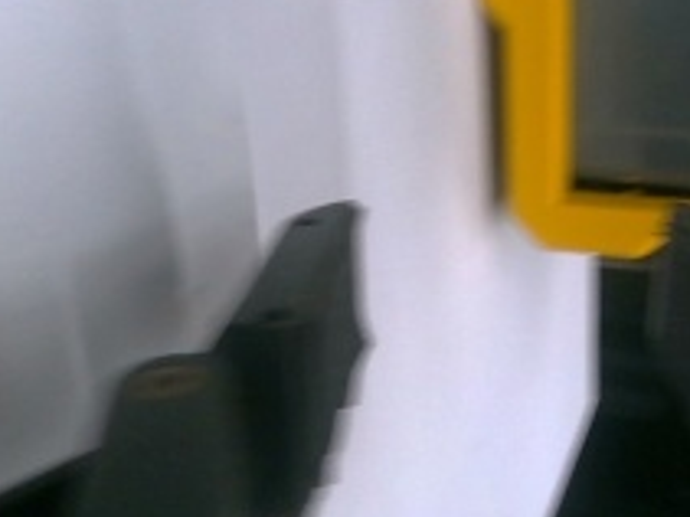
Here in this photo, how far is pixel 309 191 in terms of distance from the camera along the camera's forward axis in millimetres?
140

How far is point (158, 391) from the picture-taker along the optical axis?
0.236 ft

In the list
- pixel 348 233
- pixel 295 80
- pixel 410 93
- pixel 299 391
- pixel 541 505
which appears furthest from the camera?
pixel 541 505

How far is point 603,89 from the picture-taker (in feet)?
0.679

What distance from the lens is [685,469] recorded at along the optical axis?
108.9cm

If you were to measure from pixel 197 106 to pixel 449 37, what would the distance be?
0.101 m

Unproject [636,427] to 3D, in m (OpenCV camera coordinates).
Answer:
(0.498, 0.289, 1.159)

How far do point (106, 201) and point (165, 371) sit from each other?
0.110 ft

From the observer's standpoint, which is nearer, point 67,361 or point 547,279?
point 67,361

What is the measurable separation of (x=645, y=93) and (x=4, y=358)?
0.182m

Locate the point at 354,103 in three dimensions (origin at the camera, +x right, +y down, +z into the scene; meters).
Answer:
(0.003, -0.033, 0.151)

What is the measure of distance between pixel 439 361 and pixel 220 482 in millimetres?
155

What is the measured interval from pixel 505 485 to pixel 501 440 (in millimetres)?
25

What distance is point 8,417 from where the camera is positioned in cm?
9.0

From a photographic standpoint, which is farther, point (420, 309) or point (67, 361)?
point (420, 309)

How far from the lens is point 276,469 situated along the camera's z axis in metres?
0.081

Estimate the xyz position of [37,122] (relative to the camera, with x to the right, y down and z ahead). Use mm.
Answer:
(-35, -16, 88)

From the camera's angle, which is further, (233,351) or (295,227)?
(295,227)

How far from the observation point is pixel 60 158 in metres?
0.092

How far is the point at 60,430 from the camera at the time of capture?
97mm

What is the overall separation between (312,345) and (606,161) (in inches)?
6.49

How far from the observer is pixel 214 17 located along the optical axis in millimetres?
111

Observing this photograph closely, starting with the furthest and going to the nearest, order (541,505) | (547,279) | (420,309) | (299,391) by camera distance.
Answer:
(541,505) → (547,279) → (420,309) → (299,391)
